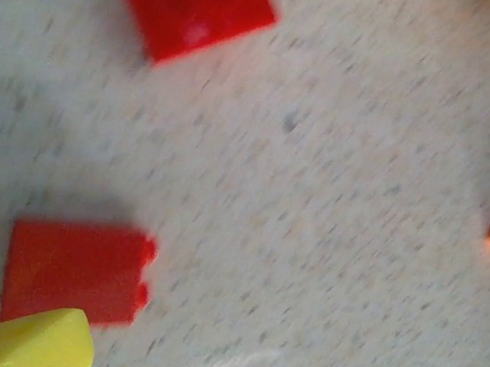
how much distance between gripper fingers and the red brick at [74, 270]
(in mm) 81 mm
